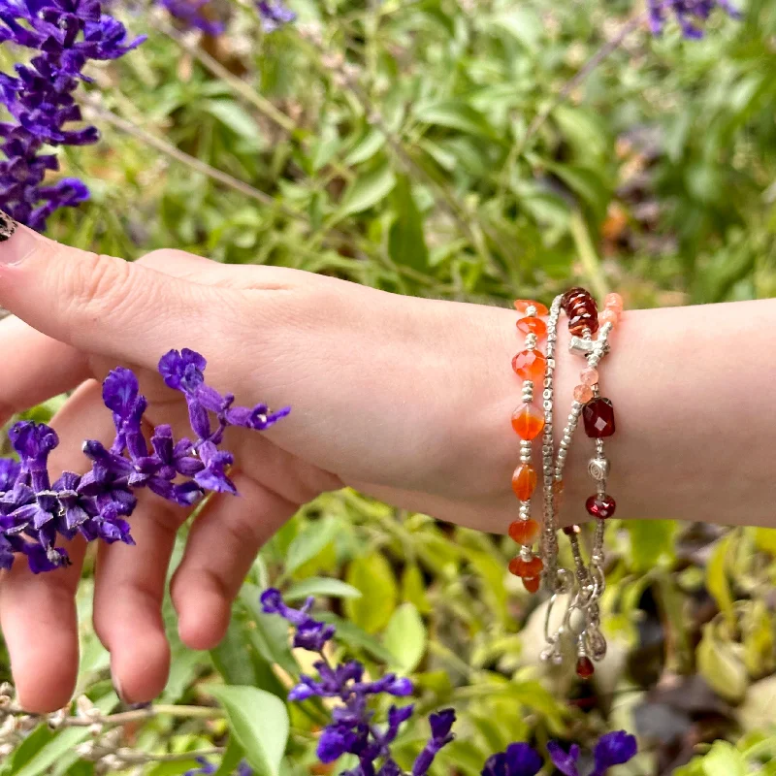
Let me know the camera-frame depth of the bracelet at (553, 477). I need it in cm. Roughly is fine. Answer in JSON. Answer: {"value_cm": 32}
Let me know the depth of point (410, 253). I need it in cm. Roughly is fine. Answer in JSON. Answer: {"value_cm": 44}
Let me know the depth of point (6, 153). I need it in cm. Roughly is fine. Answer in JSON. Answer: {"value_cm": 31}
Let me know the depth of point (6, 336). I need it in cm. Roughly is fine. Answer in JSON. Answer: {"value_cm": 34}
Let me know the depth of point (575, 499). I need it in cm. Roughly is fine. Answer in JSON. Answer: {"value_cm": 34}
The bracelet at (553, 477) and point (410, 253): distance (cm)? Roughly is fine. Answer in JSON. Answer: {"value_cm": 14}
